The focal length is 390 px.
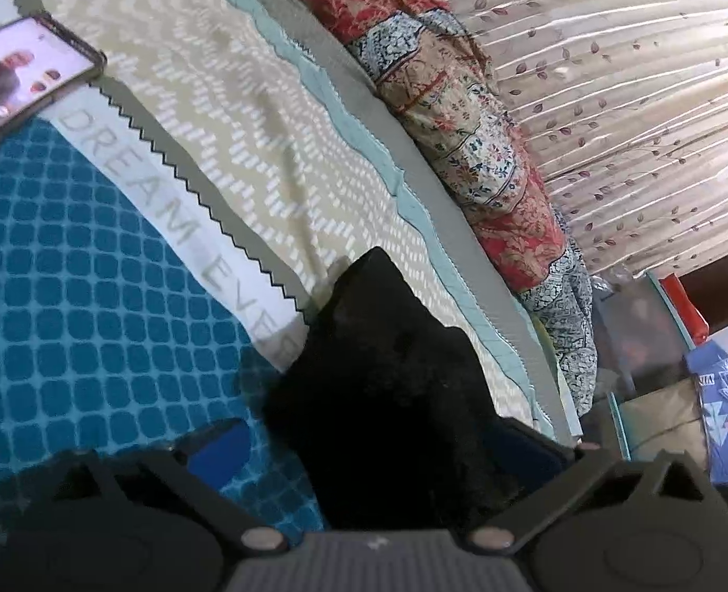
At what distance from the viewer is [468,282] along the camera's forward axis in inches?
22.86

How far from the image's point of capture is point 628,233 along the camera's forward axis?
1.349m

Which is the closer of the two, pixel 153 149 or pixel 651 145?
pixel 153 149

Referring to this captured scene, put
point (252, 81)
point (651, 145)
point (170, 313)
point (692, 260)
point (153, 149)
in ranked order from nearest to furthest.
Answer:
1. point (170, 313)
2. point (153, 149)
3. point (252, 81)
4. point (651, 145)
5. point (692, 260)

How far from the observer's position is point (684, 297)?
119.0cm

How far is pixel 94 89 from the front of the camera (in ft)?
0.467

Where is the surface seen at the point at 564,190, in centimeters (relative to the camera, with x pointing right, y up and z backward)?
(77.2, 42.5, -133.2)

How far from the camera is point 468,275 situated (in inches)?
23.39

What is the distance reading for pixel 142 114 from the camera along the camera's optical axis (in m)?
0.164

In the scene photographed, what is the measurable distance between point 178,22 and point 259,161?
0.151 meters

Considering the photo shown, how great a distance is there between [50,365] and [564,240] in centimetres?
96.3

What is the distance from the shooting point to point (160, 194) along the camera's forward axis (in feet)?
0.509

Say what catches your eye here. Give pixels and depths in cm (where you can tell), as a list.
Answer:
- phone (6, 86)
- patchwork quilt (478, 144): 65.1 cm
- cream zigzag band (242, 128)
- bed (79, 306): 10.2 cm

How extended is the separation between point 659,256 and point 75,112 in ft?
6.214

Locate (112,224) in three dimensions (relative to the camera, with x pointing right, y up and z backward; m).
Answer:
(-0.097, 0.030, -0.126)

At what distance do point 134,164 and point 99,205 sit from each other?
0.114 feet

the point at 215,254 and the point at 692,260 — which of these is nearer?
the point at 215,254

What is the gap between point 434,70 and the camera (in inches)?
23.29
